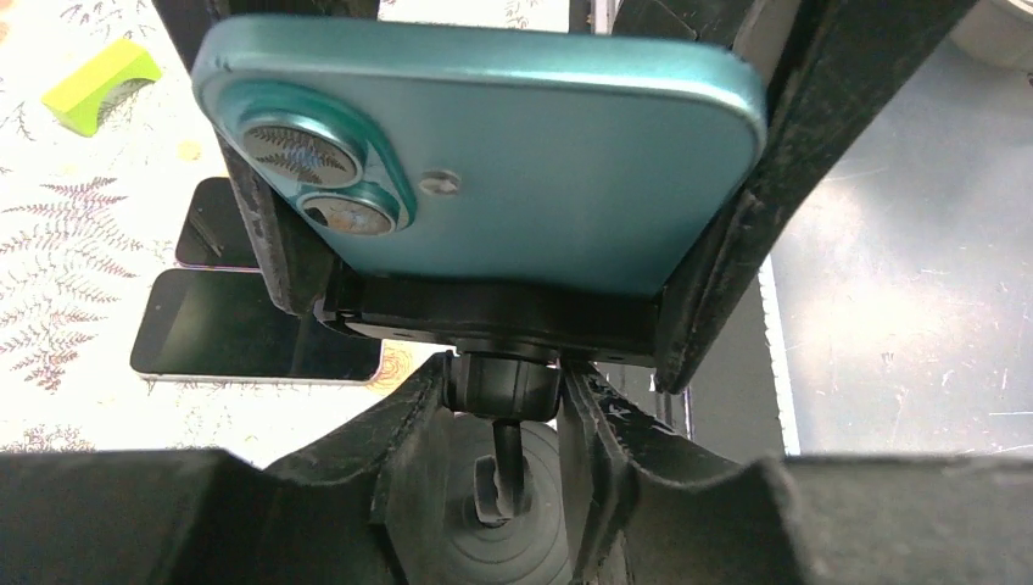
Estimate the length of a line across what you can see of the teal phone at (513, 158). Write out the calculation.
Physical span ≈ 6.9 cm
Edge pixels: (226, 139), (746, 174)
Apparent span = √((746 - 226)² + (174 - 139)²) = 521 px
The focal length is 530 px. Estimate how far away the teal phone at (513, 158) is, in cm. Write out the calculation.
Depth = focal length · physical span / apparent span = 530 · 6.9 / 521 = 7.0 cm
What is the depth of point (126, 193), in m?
0.364
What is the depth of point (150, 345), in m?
0.311
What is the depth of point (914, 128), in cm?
44.6
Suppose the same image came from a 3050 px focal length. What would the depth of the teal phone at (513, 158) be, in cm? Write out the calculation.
Depth = focal length · physical span / apparent span = 3050 · 6.9 / 521 = 40.4 cm
